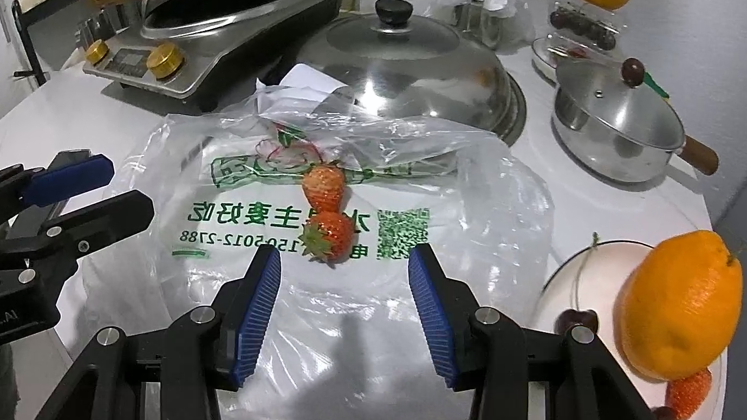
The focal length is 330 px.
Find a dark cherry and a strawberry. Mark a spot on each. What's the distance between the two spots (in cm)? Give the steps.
Dark cherry: at (570, 316), depth ≈ 14.8 cm
Strawberry: at (329, 233), depth ≈ 20.9 cm
Gap across the image ≈ 14.9 cm
Depth gap = 20.9 − 14.8 = 6.1 cm
Distance = √(gap across the image² + depth gap²) = √(14.9² + 6.1²) = 16.1 cm
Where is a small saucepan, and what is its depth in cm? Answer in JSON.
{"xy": [612, 121], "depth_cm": 22.3}
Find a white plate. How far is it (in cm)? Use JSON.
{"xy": [609, 265], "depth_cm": 17.0}
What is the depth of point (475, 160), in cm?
20.7
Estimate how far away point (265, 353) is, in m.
0.174
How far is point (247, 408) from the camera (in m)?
0.146
